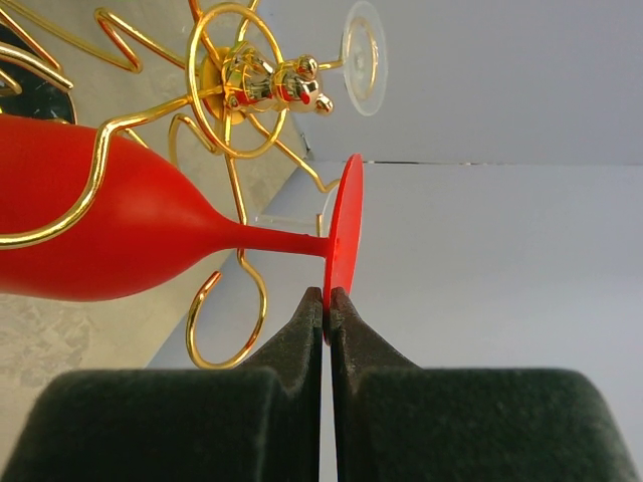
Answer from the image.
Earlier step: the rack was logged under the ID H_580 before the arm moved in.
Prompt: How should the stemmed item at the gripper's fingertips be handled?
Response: Hold it gently by the stem or the edge of its base and move it slowly so it doesn't knock against the metal frame.

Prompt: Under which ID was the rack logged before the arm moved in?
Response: The rack was logged under the ID H_580.

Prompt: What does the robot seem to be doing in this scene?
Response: It seems to be putting a wine glass onto a wire rack or taking it off.

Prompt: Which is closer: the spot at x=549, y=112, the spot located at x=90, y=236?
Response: spot located at x=90, y=236

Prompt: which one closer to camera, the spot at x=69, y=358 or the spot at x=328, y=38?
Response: spot at x=69, y=358

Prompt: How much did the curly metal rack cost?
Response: The photo can't tell us what the rack cost.

